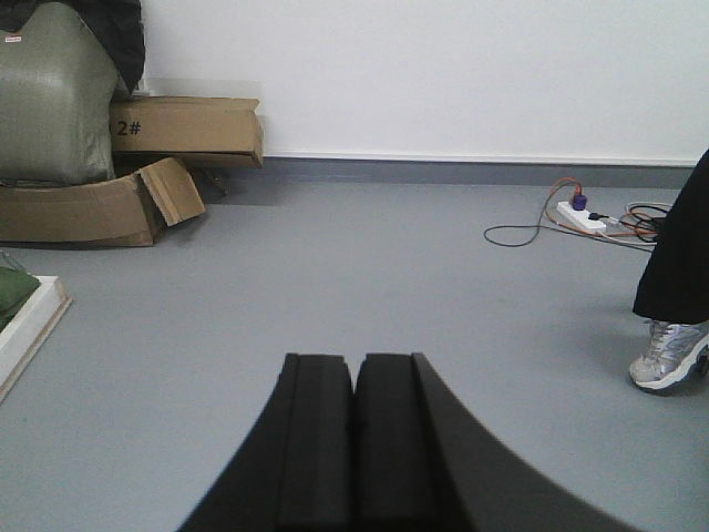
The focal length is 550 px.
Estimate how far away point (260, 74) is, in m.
2.148
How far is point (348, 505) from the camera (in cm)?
8.5
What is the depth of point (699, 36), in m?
2.030
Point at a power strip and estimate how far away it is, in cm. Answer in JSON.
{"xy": [579, 221], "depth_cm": 207.2}
